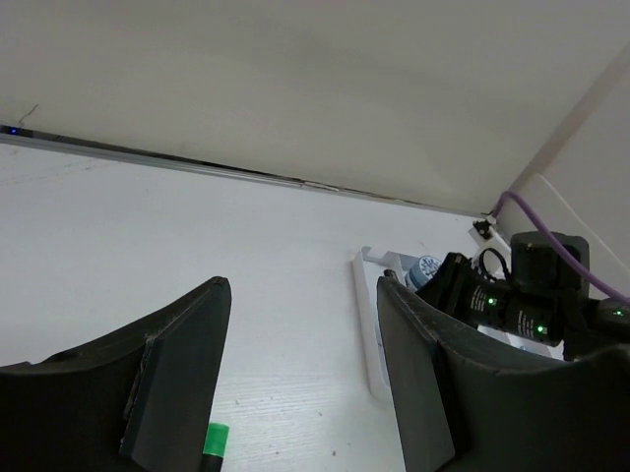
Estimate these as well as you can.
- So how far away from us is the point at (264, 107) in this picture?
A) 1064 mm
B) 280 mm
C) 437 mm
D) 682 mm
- D)
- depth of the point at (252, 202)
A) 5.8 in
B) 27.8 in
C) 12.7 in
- B)
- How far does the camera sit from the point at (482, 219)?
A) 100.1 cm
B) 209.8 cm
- A)
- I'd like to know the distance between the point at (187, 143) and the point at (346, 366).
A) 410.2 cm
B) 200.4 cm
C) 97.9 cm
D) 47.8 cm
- D)
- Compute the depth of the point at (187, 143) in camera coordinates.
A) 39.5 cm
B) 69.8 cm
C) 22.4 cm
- B)
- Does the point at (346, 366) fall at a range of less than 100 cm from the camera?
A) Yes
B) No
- A)
